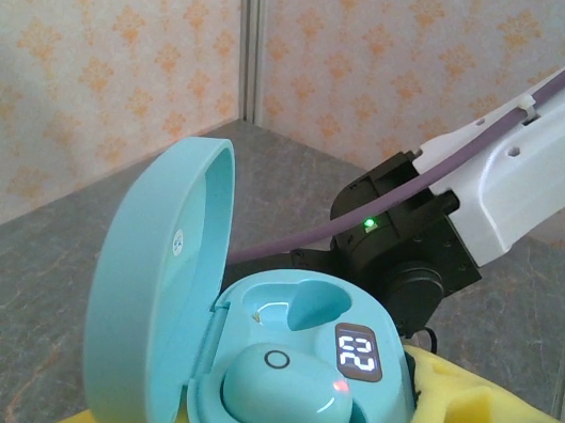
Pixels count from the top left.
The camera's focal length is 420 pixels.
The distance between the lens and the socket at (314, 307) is 10.8 cm.
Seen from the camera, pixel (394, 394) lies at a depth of 7.4 cm.
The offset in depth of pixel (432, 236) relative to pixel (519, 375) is -25.4 cm.
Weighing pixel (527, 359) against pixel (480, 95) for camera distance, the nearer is pixel (527, 359).
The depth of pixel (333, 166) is 81.0 cm.
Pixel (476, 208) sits 20.0 cm from the camera.
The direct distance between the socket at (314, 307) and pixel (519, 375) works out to 46.6 cm.
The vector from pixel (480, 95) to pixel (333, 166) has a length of 27.8 cm.
